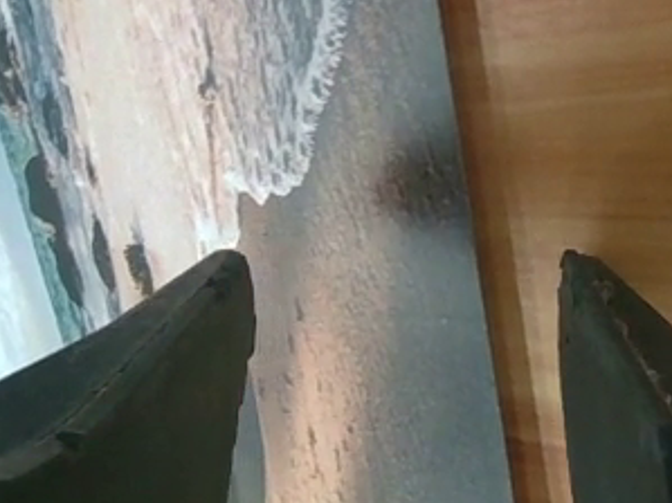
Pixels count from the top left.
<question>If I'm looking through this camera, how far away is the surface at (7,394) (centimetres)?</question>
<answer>The surface at (7,394) sits about 9.6 centimetres away.</answer>
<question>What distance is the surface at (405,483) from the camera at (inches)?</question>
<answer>About 7.4 inches.</answer>
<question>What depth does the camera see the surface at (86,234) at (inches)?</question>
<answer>Around 8.2 inches.</answer>
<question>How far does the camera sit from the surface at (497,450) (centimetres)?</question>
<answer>17.3 centimetres, roughly.</answer>
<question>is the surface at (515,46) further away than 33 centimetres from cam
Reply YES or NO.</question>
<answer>NO</answer>
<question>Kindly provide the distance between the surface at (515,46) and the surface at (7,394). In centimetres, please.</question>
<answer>Roughly 8.5 centimetres in a straight line.</answer>
